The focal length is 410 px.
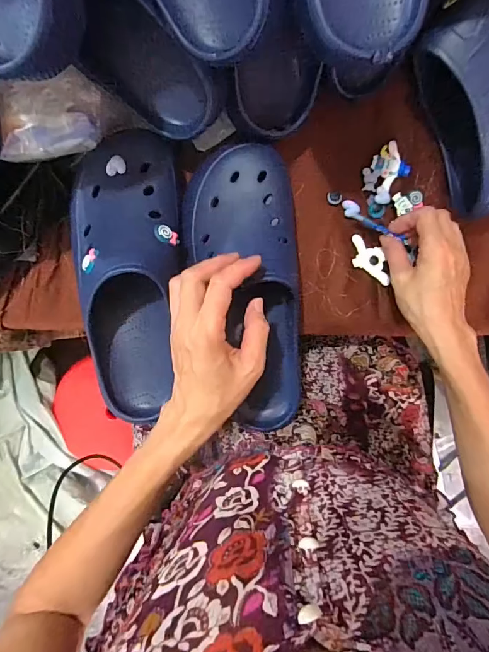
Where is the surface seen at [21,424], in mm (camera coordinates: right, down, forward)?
(-474, 206, 879)

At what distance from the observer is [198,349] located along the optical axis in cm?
30.5

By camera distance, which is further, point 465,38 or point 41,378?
point 41,378

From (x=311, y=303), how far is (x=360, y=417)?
14.9 cm

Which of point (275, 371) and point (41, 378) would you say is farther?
point (41, 378)

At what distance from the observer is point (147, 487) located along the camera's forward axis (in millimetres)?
332

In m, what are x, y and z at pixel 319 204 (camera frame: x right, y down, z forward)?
(0.085, -0.138, 0.451)

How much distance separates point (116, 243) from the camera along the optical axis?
372mm

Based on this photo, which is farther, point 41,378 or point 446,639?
point 41,378

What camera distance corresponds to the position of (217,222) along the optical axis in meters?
0.394

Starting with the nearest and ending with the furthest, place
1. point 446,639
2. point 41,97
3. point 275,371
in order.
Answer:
1. point 446,639
2. point 41,97
3. point 275,371

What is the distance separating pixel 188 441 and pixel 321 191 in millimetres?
302

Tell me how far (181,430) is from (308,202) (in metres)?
0.284

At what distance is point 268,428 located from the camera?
44.0cm

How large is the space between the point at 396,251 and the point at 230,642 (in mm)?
352

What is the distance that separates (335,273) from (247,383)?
196mm

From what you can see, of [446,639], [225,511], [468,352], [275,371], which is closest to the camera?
[446,639]

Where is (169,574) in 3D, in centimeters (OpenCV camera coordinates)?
(-4.3, 14.2, 24.3)

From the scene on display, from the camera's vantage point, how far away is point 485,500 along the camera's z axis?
39.1 centimetres

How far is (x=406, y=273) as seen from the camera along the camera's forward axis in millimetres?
396

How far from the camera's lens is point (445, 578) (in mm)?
241

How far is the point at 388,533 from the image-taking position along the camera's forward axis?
27.4cm

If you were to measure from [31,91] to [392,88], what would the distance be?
0.373 metres
